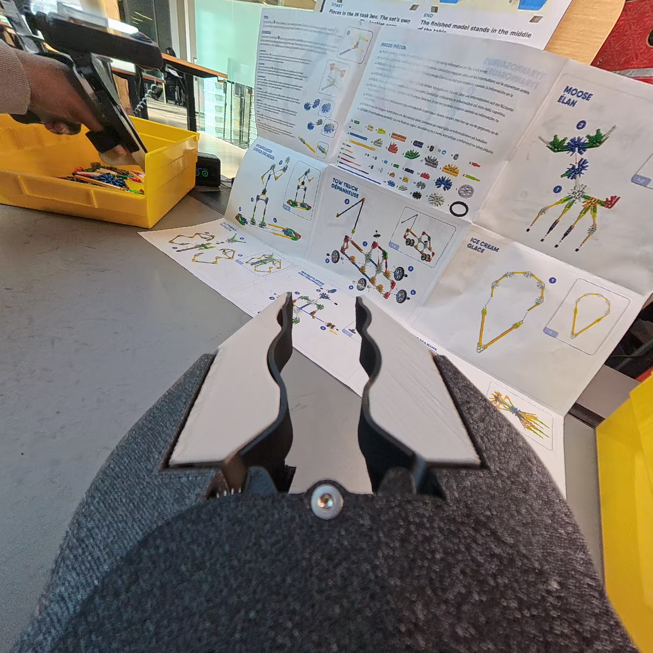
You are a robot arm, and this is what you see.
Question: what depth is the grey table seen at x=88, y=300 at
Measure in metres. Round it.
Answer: 0.27 m

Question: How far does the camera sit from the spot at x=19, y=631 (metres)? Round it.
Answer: 0.11 m

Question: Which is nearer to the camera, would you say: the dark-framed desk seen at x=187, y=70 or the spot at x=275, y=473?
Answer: The spot at x=275, y=473

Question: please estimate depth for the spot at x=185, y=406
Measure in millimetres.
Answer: 75 mm

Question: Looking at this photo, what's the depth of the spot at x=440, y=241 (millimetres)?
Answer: 328 mm

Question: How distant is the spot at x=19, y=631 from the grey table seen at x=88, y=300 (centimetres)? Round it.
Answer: 24 cm

